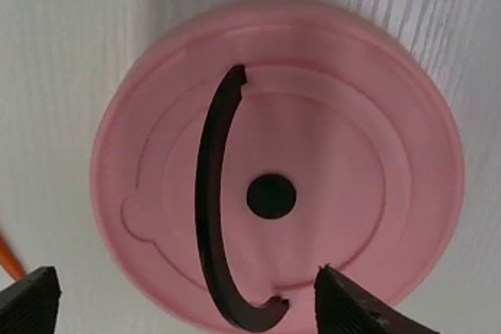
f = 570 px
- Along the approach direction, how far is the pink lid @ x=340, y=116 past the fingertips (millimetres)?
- around 56 millimetres
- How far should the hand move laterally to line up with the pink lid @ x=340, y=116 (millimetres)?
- right: 50 millimetres
